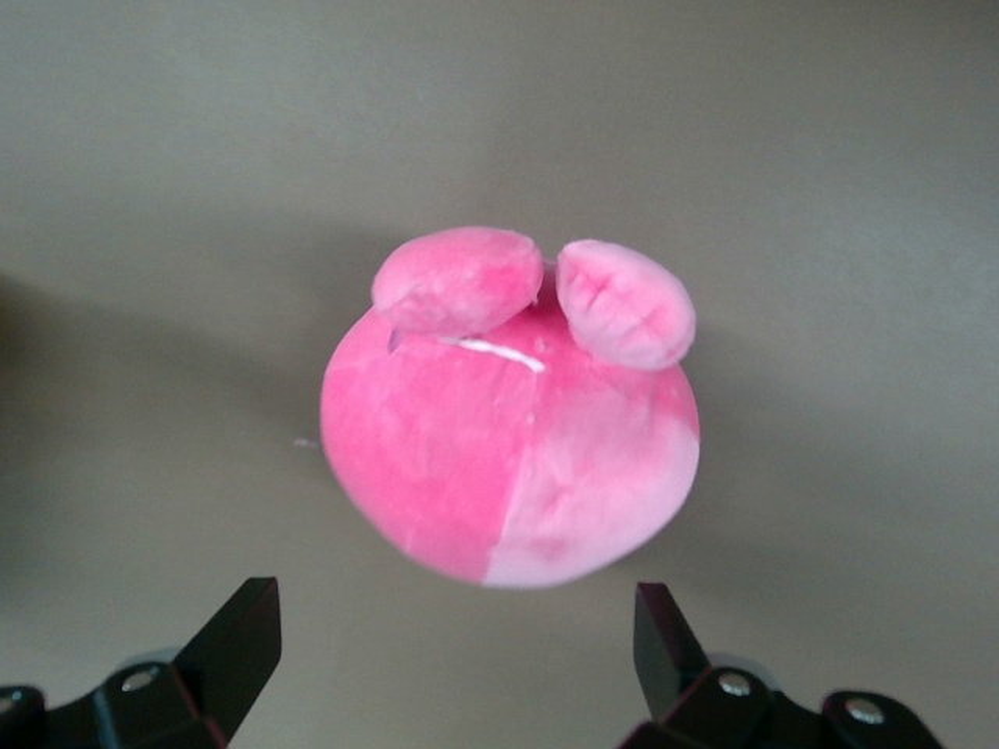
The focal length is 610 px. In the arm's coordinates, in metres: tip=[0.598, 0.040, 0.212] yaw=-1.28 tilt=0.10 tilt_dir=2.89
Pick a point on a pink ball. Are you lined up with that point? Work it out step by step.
Pink ball: at (508, 429)
Where the gripper would land: (484, 487)
Gap right in the picture ≈ 0.010 m
Gap up in the picture ≈ 0.024 m
Picture right, in the arm's axes = (cos(yaw), sin(yaw)) = (cos(-1.28), sin(-1.28)) = (0.287, -0.958)
Picture up, in the arm's axes = (-sin(yaw), cos(yaw)) = (0.958, 0.287)
Move = gap right * picture right + gap up * picture up = 0.010 * (0.287, -0.958) + 0.024 * (0.958, 0.287) = (0.026, -0.003) m
Target = tip + move = (0.598, 0.040) + (0.026, -0.003) = (0.624, 0.037) m
Length of the move = sqrt(0.026^2 + (-0.003)^2) = 0.026 m
Lined up (within 0.02 m)? 0.026 >= 0.02, so no
